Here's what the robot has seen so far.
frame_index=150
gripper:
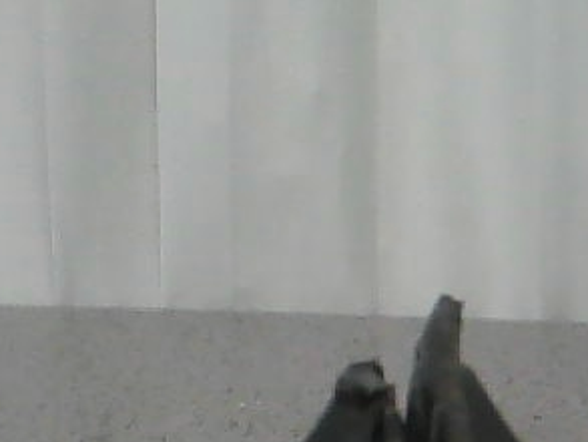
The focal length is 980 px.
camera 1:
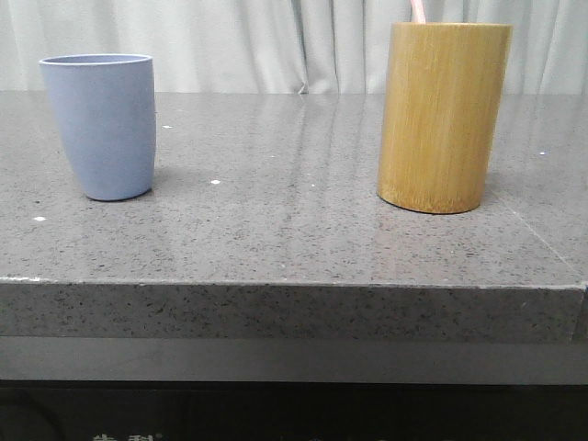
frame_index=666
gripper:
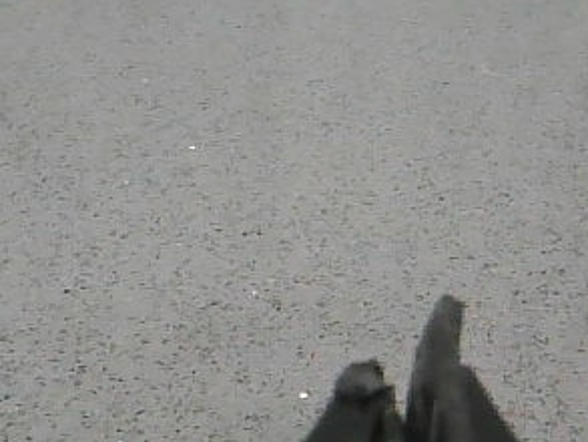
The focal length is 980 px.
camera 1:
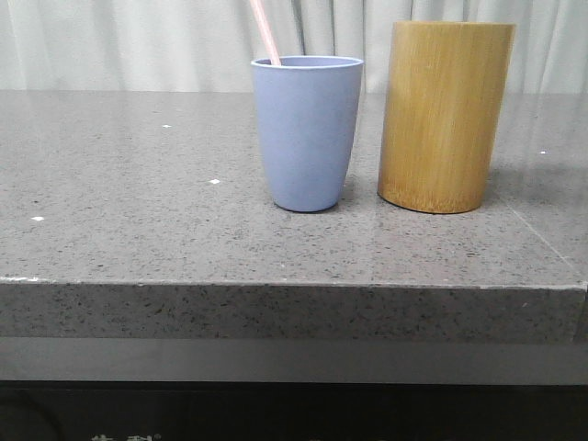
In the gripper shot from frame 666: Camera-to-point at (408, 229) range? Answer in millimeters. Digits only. 504
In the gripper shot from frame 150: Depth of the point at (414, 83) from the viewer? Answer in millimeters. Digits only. 800
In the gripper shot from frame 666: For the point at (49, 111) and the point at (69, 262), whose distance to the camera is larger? point at (49, 111)
